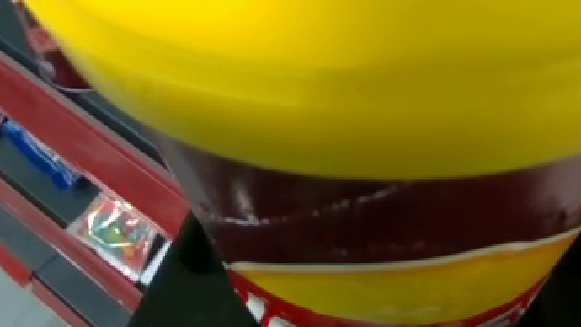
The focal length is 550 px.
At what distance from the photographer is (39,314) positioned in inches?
44.99

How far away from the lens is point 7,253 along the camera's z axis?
45.97 inches

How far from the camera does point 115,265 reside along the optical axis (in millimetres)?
741

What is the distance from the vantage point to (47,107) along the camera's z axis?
38.6 cm

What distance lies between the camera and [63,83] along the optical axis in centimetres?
36.8

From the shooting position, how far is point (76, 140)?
1.241ft

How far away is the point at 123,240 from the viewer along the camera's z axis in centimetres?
75.3

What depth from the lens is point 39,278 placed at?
1.139 m

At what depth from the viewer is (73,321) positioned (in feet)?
3.671
